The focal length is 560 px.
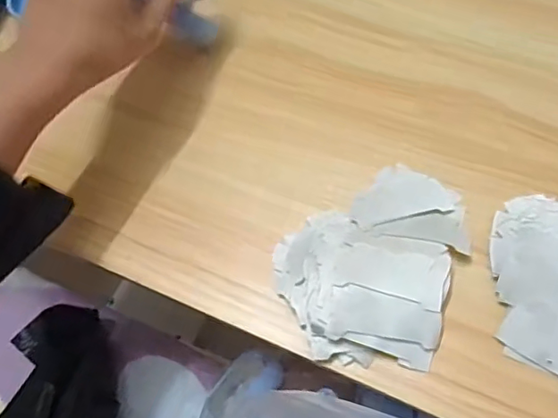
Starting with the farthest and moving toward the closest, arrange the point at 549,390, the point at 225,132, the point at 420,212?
the point at 225,132 > the point at 420,212 > the point at 549,390

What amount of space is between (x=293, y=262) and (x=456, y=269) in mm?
110

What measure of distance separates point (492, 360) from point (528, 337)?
0.088 feet

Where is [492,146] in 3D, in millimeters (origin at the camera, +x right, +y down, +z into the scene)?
(162, -47, 414)

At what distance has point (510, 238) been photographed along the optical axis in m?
0.354

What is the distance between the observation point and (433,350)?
343 millimetres

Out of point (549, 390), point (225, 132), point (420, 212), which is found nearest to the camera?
point (549, 390)

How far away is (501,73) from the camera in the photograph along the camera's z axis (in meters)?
0.439

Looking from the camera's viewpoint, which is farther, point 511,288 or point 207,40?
point 207,40

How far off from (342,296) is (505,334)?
0.352 ft

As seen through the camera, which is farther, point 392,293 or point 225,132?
point 225,132

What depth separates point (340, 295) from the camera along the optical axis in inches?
13.57

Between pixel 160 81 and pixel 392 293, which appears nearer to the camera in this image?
pixel 392 293

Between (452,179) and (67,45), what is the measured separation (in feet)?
0.864

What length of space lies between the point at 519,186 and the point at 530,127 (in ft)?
0.181

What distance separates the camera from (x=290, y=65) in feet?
1.506

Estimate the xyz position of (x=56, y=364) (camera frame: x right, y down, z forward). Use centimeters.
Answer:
(-18.3, 13.2, 49.0)

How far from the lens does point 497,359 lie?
1.118 feet

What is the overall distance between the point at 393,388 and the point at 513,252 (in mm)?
117

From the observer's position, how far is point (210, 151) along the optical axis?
0.439m

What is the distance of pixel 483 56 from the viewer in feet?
1.474

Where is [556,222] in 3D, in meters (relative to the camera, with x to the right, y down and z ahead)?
(0.179, 0.009, 0.345)

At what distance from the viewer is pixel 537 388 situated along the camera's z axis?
331 mm
